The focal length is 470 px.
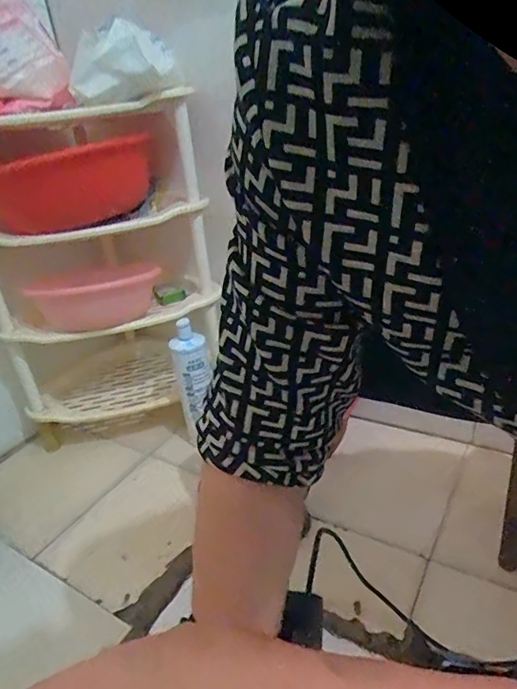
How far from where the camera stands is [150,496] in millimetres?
940

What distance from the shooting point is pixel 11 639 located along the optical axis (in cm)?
70.8

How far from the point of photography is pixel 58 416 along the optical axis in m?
1.111

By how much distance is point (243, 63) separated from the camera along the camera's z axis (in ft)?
0.692

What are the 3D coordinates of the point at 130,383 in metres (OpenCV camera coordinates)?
(-0.325, 0.099, 1.197)

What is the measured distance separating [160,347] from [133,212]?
0.451 meters

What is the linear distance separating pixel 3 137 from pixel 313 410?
70.5 centimetres

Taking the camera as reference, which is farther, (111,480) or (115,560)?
(111,480)

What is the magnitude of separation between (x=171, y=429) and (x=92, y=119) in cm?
67.5

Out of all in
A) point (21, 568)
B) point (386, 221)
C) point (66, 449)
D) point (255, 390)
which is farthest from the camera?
point (66, 449)

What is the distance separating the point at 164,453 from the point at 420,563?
1.826ft

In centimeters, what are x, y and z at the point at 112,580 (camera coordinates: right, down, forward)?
(-24.3, 39.3, 78.8)

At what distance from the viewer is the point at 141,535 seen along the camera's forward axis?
2.829 feet

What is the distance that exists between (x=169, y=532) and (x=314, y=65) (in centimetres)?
82.5

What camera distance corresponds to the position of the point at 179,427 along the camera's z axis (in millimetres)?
1116

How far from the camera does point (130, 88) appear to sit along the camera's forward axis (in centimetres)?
78.7

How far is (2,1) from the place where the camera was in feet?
3.033

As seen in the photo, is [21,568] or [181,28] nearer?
[21,568]

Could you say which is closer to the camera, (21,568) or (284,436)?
(284,436)

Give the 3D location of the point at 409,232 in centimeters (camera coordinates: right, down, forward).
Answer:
(6.6, -4.9, 20.7)

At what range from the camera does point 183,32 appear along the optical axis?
0.902 metres

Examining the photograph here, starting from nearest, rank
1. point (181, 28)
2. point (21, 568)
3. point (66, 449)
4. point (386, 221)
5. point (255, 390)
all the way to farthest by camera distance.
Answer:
point (386, 221) → point (255, 390) → point (21, 568) → point (181, 28) → point (66, 449)

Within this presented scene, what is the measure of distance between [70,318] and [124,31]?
20.84 inches
